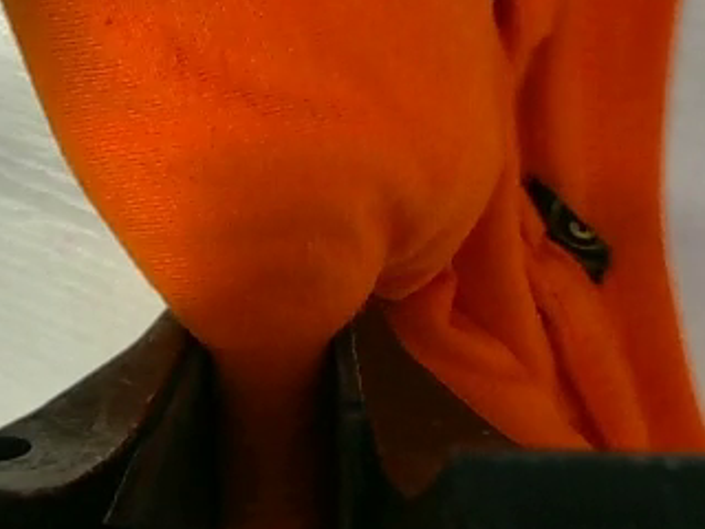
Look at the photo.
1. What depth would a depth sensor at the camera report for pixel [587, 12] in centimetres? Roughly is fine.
I'd say 14 cm.
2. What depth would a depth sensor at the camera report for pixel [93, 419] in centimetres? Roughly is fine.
I'd say 8 cm.
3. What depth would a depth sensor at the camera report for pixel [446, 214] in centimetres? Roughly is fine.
I'd say 11 cm.
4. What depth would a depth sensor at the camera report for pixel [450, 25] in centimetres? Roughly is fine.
I'd say 10 cm.
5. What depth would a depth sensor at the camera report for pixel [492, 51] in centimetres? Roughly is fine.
I'd say 11 cm.
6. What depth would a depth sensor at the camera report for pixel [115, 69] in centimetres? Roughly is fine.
I'd say 9 cm.
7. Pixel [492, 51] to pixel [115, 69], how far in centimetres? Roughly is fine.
approx 5 cm
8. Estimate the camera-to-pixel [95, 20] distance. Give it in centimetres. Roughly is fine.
Roughly 9 cm.
